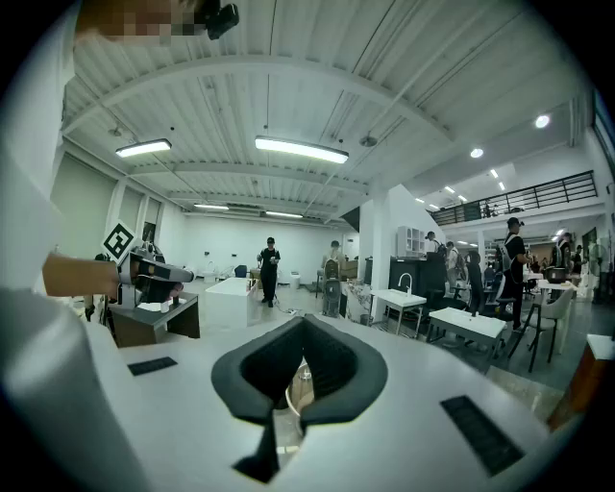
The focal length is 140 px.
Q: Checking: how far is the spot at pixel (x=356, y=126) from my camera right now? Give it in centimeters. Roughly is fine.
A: 150
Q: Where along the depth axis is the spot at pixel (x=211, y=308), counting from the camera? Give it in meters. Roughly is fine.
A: 2.11
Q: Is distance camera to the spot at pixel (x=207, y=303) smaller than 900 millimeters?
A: No
